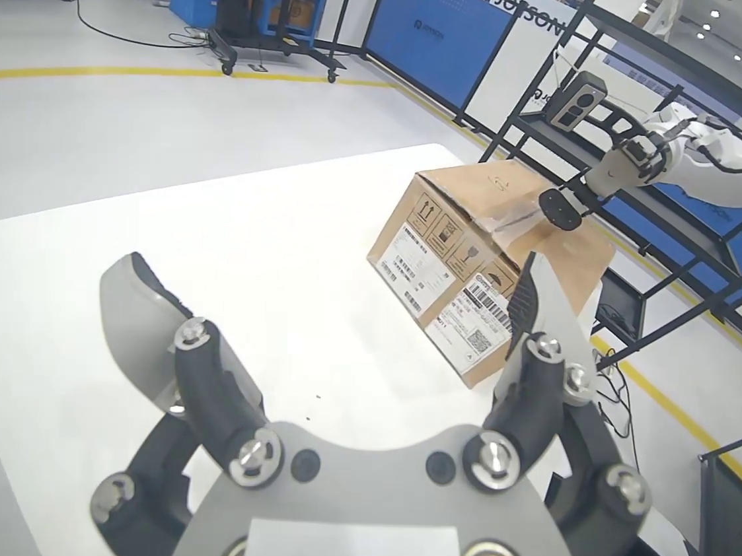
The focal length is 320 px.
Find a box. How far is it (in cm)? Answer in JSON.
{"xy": [453, 245], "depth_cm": 37.7}
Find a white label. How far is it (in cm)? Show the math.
Position in the image: (415, 273)
Endpoints: (390, 245), (436, 298)
Apparent size = √((436 − 390)² + (298 − 245)²) = 70 px
Real size ≈ 9.7 cm
Distance = focal length × real size / apparent size = 320 × 9.7 / 70 = 44.3 cm
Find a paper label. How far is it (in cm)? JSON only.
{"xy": [285, 553], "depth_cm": 4.3}
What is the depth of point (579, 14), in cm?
80.6
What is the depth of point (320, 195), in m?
0.554
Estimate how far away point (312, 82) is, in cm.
263.4
